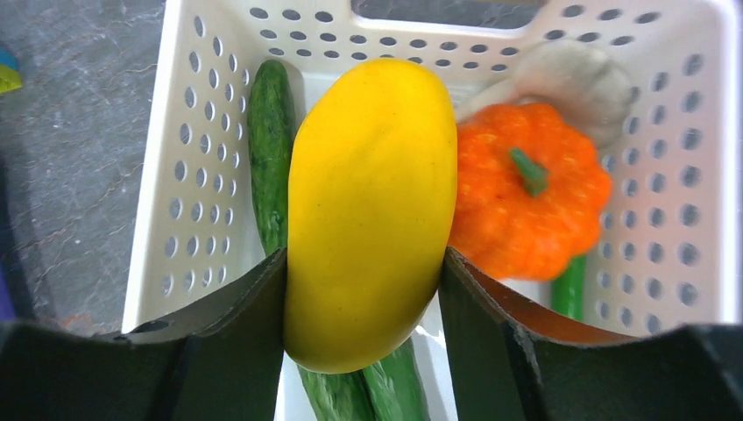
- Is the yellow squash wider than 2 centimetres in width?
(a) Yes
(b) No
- (a) Yes
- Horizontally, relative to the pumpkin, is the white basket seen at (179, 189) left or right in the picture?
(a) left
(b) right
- (a) left
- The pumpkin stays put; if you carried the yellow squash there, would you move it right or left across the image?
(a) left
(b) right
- (b) right
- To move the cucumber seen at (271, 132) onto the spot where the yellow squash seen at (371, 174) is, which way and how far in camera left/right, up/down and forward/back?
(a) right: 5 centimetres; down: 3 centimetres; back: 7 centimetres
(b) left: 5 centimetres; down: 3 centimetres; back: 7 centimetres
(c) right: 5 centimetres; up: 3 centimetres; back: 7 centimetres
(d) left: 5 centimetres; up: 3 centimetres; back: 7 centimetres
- (a) right: 5 centimetres; down: 3 centimetres; back: 7 centimetres
